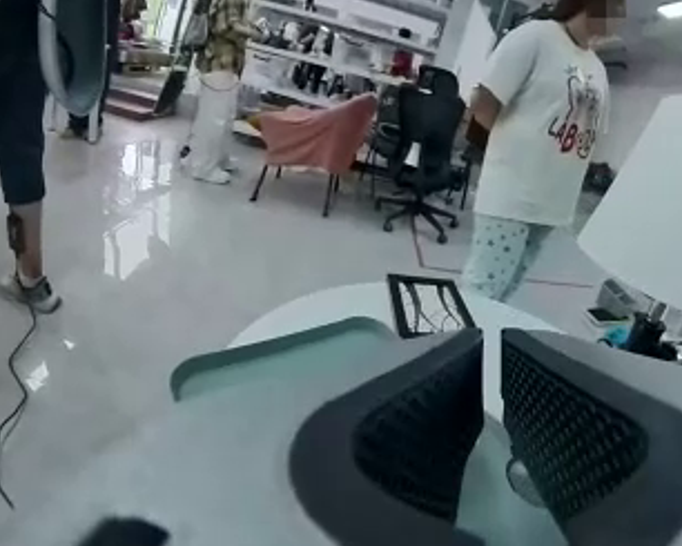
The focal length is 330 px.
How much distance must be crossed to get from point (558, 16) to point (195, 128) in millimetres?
2373

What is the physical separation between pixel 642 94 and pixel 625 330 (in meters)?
5.241

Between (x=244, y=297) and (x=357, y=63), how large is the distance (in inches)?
103.82

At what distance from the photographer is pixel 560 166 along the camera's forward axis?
79.1cm

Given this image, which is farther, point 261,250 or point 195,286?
point 261,250

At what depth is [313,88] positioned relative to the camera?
3.259 metres

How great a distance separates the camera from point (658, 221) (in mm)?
173

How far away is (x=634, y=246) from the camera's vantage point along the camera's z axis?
0.628ft

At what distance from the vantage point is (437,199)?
9.539 ft

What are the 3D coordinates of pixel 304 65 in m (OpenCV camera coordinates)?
(-0.513, -2.024, 3.160)

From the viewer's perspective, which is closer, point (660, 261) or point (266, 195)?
point (660, 261)

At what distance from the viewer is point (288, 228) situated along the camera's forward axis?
7.053 ft

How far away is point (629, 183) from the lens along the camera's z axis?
201 mm

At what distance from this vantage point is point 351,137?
7.122ft

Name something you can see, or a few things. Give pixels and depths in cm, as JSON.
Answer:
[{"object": "tray", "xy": [277, 357], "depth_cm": 38.5}]

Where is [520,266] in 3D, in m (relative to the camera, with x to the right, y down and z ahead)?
(0.547, 0.002, 0.972)

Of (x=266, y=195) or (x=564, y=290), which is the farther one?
(x=266, y=195)

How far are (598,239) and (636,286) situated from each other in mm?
56
